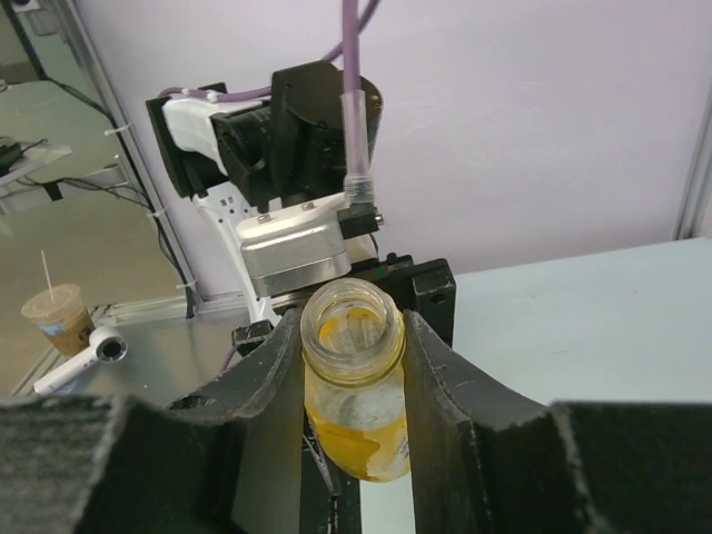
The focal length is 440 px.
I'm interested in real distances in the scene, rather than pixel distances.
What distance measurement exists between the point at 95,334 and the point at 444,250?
682mm

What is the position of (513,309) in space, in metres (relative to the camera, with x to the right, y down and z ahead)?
(0.264, 0.069, 0.751)

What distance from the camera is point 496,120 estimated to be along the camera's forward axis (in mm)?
763

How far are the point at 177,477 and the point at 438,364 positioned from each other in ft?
0.198

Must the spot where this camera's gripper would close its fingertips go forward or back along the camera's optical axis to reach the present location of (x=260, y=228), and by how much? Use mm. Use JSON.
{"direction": "forward", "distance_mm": 34}

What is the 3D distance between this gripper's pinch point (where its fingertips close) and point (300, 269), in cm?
5.1

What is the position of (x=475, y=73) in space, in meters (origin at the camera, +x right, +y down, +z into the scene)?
(0.191, -0.327, 0.721)

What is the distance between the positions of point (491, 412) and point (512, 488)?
0.064ft

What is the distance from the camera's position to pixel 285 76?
9.64 inches

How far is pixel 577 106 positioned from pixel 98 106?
80.1 cm

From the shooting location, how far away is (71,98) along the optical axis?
2.225 feet

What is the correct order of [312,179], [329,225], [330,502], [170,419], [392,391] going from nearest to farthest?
[170,419]
[392,391]
[329,225]
[312,179]
[330,502]

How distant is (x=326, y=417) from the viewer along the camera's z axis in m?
0.158

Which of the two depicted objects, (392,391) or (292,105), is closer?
(392,391)

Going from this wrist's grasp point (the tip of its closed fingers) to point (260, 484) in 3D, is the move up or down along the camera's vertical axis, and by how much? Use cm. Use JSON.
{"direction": "down", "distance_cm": 1.8}

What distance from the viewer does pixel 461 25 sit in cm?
68.3

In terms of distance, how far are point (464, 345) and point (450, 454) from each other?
2.154 ft

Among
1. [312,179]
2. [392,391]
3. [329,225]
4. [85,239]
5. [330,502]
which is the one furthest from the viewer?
[85,239]

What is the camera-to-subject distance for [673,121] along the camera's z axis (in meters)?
0.770

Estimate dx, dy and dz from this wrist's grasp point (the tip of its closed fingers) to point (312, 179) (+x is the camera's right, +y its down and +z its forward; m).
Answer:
(-0.028, -0.070, 0.109)

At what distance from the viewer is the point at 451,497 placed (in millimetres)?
67

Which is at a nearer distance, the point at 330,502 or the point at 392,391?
the point at 392,391

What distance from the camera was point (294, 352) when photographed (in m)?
0.106

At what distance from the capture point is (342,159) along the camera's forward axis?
0.248 meters

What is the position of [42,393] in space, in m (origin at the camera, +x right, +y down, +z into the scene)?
(-0.535, 0.208, 0.724)

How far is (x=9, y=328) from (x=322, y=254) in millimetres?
1013

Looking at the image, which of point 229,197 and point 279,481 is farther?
point 229,197
